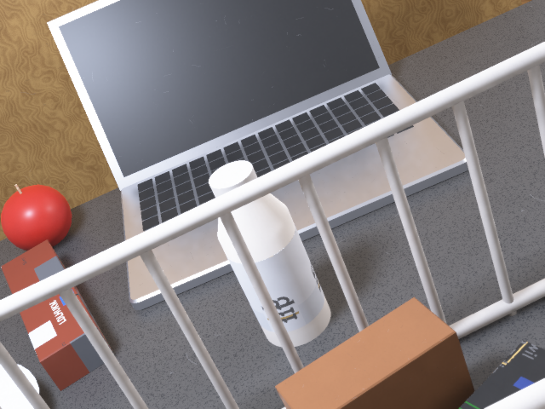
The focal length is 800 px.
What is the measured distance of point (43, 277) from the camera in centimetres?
69.1

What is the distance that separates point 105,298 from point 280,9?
0.342 meters

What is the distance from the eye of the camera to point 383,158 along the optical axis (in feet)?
1.427

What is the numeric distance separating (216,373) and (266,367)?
9.1 centimetres

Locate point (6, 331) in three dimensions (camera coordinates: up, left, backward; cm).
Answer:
(-11.1, 23.4, -70.7)

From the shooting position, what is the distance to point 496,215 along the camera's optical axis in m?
0.600

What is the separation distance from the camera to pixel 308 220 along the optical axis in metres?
0.660

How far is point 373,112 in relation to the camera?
0.769 m

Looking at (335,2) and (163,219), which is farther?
(335,2)

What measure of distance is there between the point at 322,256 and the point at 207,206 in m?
0.231

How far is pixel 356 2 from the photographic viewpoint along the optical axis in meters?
0.819

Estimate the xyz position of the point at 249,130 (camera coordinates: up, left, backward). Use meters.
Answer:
(0.075, 0.024, -0.823)

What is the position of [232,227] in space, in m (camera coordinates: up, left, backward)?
(-0.012, 0.021, -0.427)

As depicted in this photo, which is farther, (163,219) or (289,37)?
(289,37)

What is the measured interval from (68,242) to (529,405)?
0.615 meters

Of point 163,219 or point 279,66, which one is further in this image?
point 279,66

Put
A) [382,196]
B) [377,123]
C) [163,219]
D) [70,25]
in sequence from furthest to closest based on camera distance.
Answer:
[70,25] → [163,219] → [382,196] → [377,123]

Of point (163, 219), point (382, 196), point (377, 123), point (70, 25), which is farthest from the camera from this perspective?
point (70, 25)

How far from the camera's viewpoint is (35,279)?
694mm

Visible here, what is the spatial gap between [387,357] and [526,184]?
25.7 centimetres

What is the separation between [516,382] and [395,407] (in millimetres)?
65

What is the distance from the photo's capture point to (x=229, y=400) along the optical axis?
1.577ft

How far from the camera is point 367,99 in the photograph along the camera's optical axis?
79.4 centimetres
